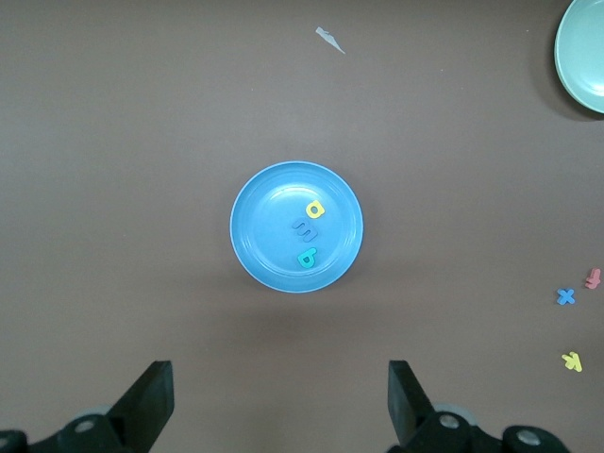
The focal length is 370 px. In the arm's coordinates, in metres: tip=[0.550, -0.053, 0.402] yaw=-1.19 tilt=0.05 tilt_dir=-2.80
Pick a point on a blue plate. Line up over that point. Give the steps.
Blue plate: pixel (296, 217)
Going straight down, the gripper lands at: (298, 235)
Gap right in the picture ≈ -0.002 m
Gap up in the picture ≈ 0.027 m
Picture right, in the arm's axes = (cos(yaw), sin(yaw)) = (cos(-1.19), sin(-1.19)) = (0.372, -0.928)
Picture up, in the arm's axes = (-sin(yaw), cos(yaw)) = (0.928, 0.372)
Move = gap right * picture right + gap up * picture up = -0.002 * (0.372, -0.928) + 0.027 * (0.928, 0.372) = (0.024, 0.012) m
Goal = tip + move = (0.550, -0.053) + (0.024, 0.012) = (0.574, -0.041) m
Length of the move = sqrt(0.024^2 + 0.012^2) = 0.027 m
Lined up already (within 0.02 m)? 0.027 >= 0.02, so no
